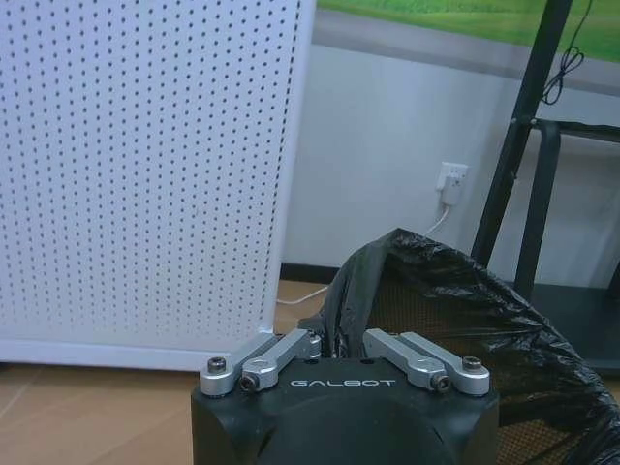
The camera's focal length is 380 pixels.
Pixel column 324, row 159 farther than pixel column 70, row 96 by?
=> Estimated 59.5 cm.
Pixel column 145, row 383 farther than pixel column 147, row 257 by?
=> Estimated 11.1 cm.
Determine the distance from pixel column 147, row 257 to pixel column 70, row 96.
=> ~25.2 cm
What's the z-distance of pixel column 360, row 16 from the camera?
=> The camera is 99.8 cm from pixel column 360, row 16.
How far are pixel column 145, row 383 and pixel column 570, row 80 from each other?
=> Approximately 134.9 cm.
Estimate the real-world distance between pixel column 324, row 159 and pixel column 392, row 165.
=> 20.8 cm
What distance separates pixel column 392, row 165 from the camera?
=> I'd estimate 113.9 cm.
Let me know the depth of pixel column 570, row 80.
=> Somewhere near 110.0 cm.
